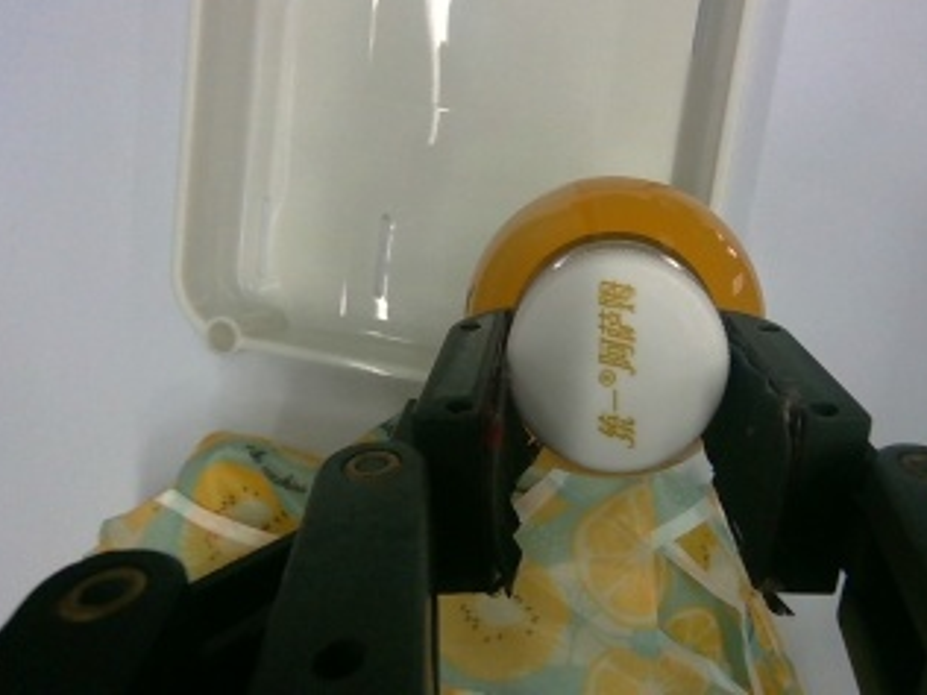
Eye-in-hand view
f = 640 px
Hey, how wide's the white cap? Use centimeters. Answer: 3.1 centimetres
